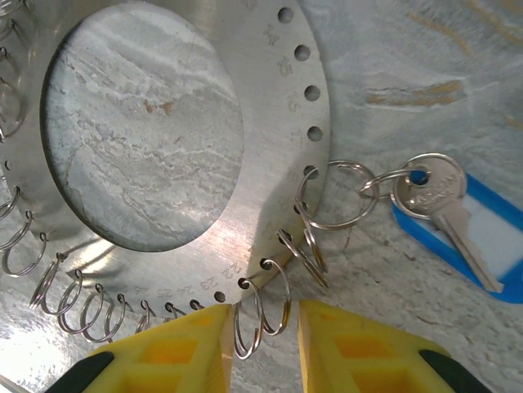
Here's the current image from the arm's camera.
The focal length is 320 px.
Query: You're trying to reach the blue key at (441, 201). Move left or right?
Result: From what I can see, right.
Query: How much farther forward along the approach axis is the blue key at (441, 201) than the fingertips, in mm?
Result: Around 9 millimetres to go.
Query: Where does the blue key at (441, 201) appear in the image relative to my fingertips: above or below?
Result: The blue key at (441, 201) appears above the fingertips in the image.
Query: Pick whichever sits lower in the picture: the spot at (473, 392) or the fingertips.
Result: In the picture, the spot at (473, 392) appears lower than the fingertips.
